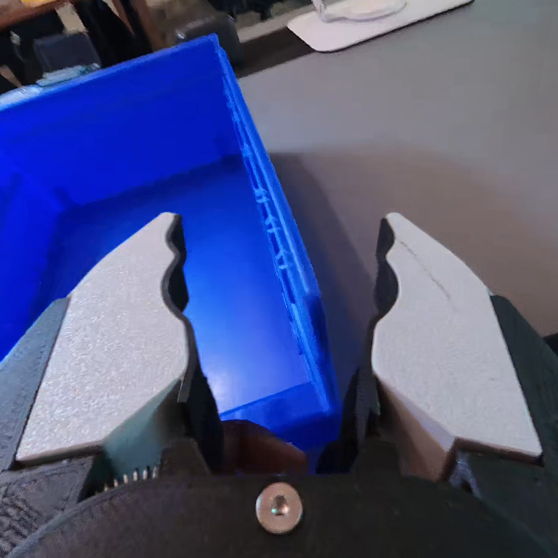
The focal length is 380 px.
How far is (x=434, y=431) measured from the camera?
0.213 ft

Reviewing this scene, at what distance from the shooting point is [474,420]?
6.5 centimetres

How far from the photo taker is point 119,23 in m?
1.859

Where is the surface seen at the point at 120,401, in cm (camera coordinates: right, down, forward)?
(-2.7, 2.0, 6.9)

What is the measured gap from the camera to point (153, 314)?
8.6 cm

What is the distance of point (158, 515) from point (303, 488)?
0.019 metres

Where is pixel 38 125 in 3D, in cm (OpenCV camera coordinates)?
(-19.9, -13.0, 31.0)

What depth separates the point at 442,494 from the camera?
0.053 meters

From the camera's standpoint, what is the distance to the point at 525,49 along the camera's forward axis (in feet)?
1.178

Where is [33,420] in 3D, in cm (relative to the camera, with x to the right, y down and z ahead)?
(-4.1, 2.3, 6.7)

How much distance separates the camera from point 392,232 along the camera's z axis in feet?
0.363

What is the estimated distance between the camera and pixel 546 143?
27.5cm

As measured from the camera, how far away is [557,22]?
378mm
